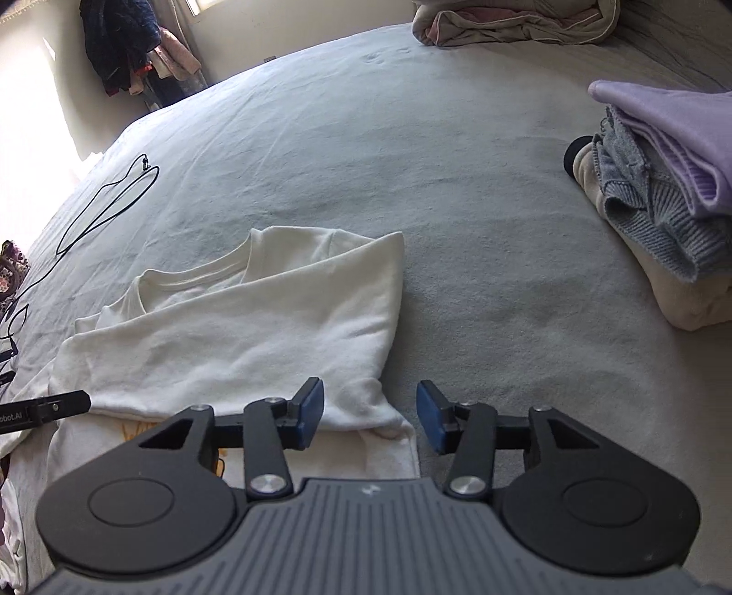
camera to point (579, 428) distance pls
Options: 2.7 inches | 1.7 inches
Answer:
2.7 inches
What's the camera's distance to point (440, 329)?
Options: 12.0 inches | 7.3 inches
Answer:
7.3 inches
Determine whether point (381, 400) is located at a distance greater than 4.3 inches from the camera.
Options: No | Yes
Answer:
Yes
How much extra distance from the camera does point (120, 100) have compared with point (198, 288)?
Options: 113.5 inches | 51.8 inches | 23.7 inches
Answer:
51.8 inches
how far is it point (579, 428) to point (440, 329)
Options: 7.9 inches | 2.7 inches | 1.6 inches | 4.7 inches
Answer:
4.7 inches
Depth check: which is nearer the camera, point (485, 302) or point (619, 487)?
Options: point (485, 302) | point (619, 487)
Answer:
point (619, 487)
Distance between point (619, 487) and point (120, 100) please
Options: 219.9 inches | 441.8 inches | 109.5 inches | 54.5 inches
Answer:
109.5 inches
